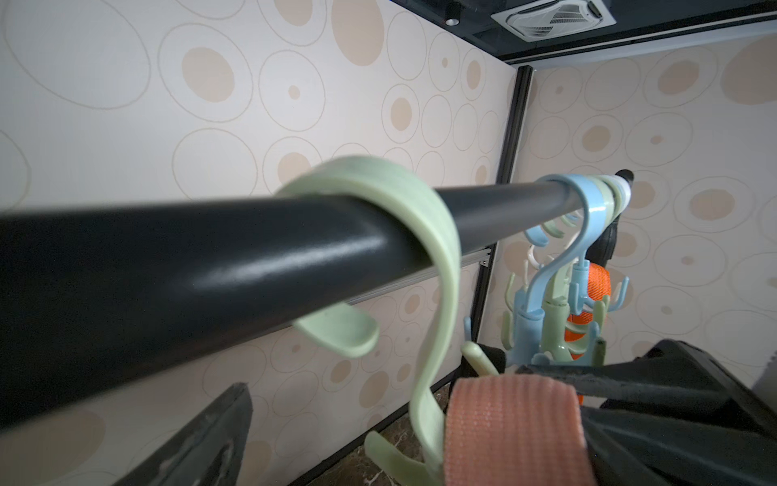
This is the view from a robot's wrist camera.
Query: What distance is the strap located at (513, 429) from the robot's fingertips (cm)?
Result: 4.1
